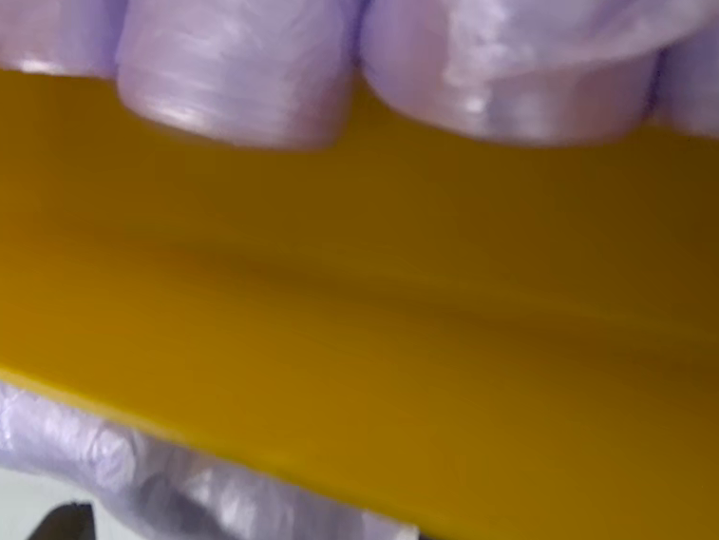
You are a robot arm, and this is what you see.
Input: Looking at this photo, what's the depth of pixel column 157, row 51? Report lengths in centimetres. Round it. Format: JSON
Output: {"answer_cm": 8}
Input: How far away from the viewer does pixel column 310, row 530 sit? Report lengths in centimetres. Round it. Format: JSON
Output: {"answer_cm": 10}
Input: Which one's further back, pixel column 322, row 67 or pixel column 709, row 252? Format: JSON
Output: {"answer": "pixel column 709, row 252"}
